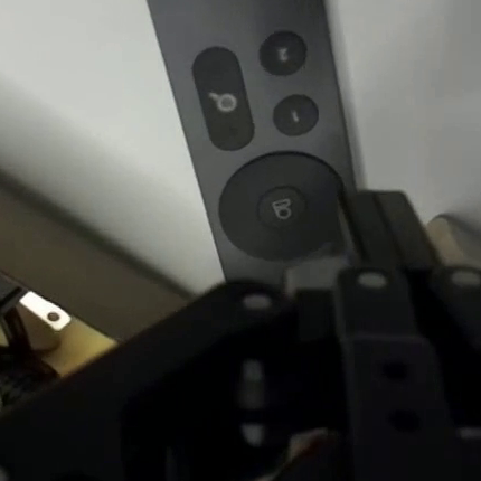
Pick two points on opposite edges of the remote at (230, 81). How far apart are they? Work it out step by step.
Actual size ~ 4.7 cm
Edge pixels: (173, 97), (334, 53)
Apparent size = sqrt((334 - 173)**2 + (97 - 53)**2) = 167 px
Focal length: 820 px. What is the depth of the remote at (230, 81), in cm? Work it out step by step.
Depth = focal length * actual size / apparent size = 820 * 4.7 / 167 = 23.1 cm
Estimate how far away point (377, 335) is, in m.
0.106
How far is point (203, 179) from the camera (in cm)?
24.5
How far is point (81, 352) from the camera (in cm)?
27.7
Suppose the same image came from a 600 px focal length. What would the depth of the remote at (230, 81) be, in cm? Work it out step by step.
Depth = focal length * actual size / apparent size = 600 * 4.7 / 167 = 16.9 cm
